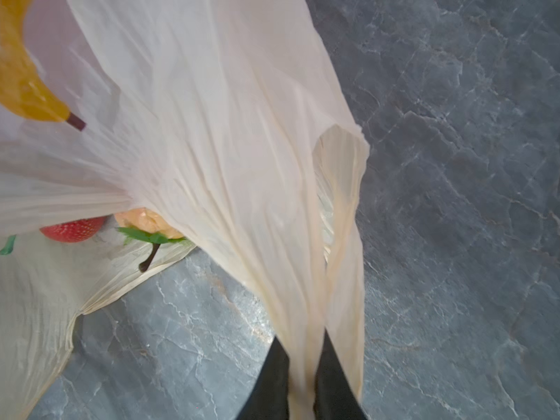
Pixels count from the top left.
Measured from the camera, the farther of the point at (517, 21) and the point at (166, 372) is the point at (166, 372).
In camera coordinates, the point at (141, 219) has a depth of 143mm.
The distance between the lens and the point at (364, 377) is 156mm.
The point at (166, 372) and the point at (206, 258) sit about 96mm from each other.
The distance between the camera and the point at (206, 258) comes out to 186mm.
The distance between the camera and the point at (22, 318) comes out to 246mm.
